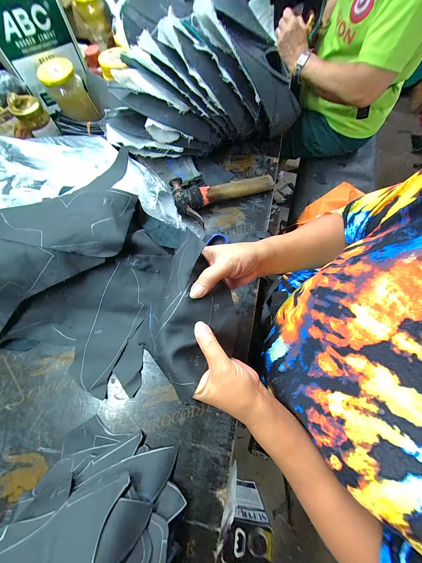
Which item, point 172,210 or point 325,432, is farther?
point 172,210

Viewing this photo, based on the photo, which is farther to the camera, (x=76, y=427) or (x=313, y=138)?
(x=313, y=138)

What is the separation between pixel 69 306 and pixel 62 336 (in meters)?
0.06

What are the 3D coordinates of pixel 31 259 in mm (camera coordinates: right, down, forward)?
(-267, -33, 298)

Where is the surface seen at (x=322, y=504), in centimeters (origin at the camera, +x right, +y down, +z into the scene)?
(11.7, 23.4, 21.0)

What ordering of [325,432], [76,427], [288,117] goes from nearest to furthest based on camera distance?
[325,432] → [76,427] → [288,117]

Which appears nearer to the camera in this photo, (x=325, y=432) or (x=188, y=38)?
(x=325, y=432)

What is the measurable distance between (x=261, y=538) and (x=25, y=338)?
3.034ft

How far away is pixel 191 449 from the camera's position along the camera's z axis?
29.9 cm

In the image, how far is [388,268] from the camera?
189 millimetres

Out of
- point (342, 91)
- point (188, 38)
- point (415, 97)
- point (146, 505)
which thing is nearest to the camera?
point (146, 505)

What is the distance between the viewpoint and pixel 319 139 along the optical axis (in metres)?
0.75

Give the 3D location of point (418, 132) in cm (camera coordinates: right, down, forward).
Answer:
(148.9, -106.5, 143.6)

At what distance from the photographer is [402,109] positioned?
158.5 cm

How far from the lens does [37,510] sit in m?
0.24

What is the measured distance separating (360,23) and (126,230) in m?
0.83

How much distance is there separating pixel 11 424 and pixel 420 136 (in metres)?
2.47

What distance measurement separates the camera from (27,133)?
1.437 ft

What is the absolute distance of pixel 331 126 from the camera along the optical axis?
28.17 inches

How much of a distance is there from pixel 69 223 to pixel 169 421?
341mm

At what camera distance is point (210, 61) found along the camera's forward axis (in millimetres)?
362

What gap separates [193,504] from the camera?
27.5 centimetres

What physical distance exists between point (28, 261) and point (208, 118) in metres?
0.42
